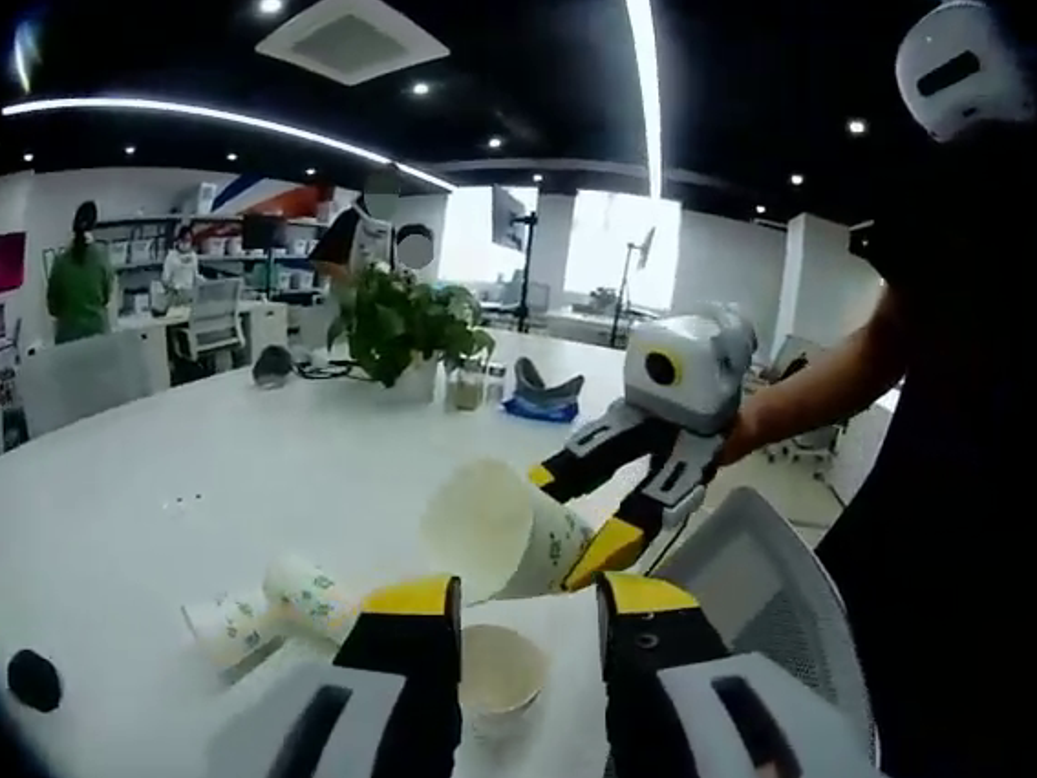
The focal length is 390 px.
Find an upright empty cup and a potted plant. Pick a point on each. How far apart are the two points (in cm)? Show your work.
Upright empty cup: pixel (500, 672), depth ≈ 19.2 cm
Potted plant: pixel (405, 332), depth ≈ 77.2 cm
Difference in the image plane ≈ 38.1 cm
Depth difference = 77.2 − 19.2 = 58.0 cm
Distance = √(difference in the image plane² + depth difference²) = √(38.1² + 58.0²) = 69.4 cm
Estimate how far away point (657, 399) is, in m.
0.243
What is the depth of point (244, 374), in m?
0.937
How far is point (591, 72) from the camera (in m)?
2.489
